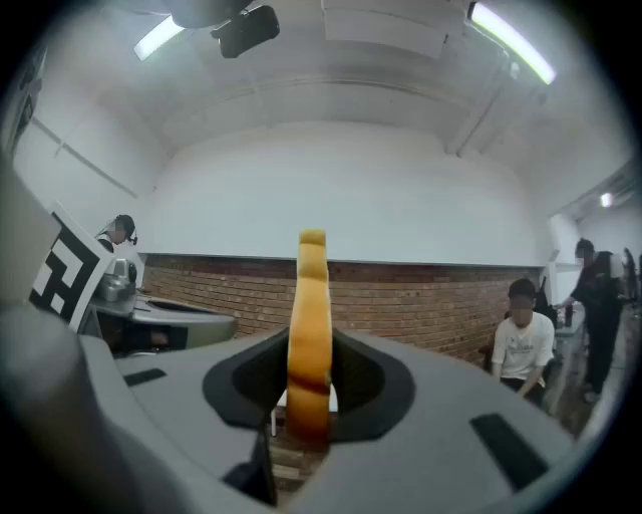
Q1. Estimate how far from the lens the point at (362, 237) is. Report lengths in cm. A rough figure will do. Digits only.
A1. 105

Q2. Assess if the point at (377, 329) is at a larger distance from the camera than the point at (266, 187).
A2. no

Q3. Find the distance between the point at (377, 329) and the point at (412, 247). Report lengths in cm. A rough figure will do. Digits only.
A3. 66

